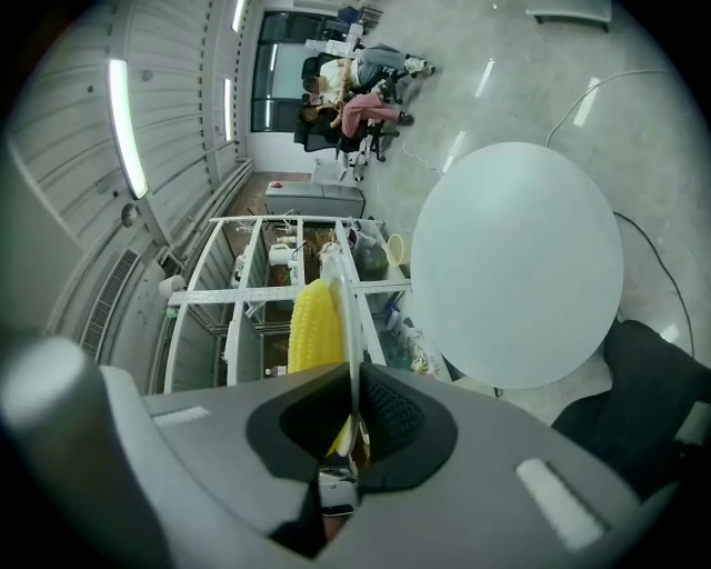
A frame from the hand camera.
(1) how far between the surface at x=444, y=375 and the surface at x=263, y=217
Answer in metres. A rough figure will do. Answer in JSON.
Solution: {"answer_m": 2.07}
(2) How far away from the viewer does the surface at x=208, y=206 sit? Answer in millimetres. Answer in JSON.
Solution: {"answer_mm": 1930}
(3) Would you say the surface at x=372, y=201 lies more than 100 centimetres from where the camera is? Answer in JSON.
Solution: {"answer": true}
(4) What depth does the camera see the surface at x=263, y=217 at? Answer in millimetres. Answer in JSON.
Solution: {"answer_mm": 1525}
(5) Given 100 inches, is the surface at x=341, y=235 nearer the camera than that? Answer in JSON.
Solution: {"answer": true}
